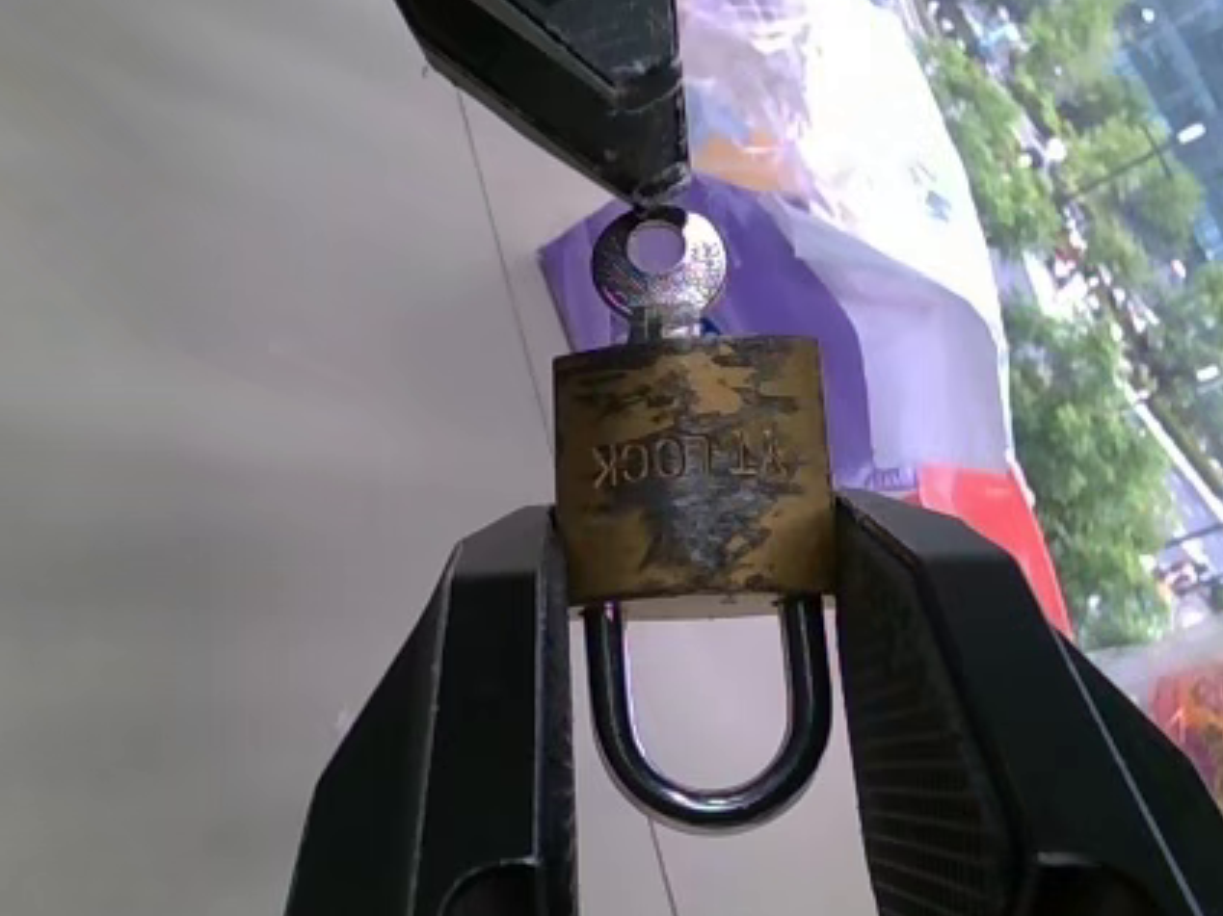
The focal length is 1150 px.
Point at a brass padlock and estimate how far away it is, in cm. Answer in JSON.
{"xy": [692, 446], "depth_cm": 10.1}
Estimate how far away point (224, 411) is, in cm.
25.6
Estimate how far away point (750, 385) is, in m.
0.10
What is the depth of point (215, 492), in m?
0.24
